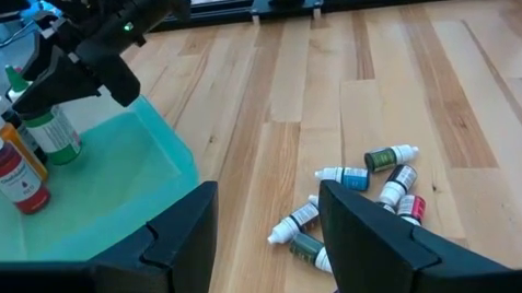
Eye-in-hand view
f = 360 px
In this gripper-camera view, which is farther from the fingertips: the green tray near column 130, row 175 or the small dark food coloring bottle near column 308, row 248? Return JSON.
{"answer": "green tray"}
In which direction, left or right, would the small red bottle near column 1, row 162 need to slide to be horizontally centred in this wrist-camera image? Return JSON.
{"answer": "right"}
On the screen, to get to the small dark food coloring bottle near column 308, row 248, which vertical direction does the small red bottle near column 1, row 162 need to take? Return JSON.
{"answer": "down"}
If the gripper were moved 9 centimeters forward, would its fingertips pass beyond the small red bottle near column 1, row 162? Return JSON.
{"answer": false}
